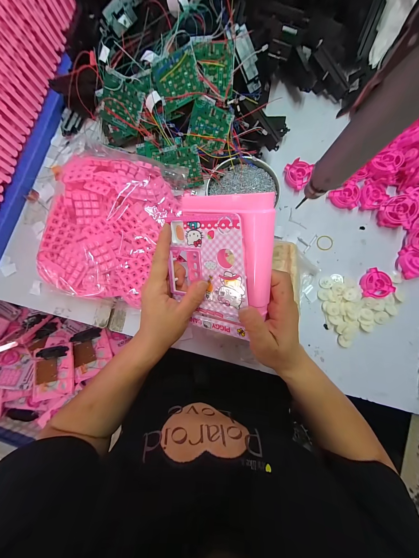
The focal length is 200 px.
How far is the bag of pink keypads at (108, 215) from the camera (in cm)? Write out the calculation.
Edge pixels: (122, 151), (77, 296)
Actual size ≈ 26.7 cm
Size in pixels = √((122 - 77)² + (296 - 151)²) = 152 px
Distance = focal length × actual size / size in pixels = 200 × 26.7 / 152 = 35.1 cm
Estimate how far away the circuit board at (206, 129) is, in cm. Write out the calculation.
Edge pixels: (214, 104), (202, 151)
Actual size ≈ 8.5 cm
Size in pixels = √((214 - 202)² + (151 - 104)²) = 49 px
Distance = focal length × actual size / size in pixels = 200 × 8.5 / 49 = 34.7 cm
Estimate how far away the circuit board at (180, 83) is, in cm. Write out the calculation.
Edge pixels: (168, 56), (188, 103)
Actual size ≈ 8.3 cm
Size in pixels = √((188 - 168)² + (103 - 56)²) = 51 px
Distance = focal length × actual size / size in pixels = 200 × 8.3 / 51 = 32.5 cm
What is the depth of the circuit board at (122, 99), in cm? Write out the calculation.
Edge pixels: (127, 79), (118, 138)
Actual size ≈ 10.7 cm
Size in pixels = √((127 - 118)² + (138 - 79)²) = 60 px
Distance = focal length × actual size / size in pixels = 200 × 10.7 / 60 = 35.7 cm
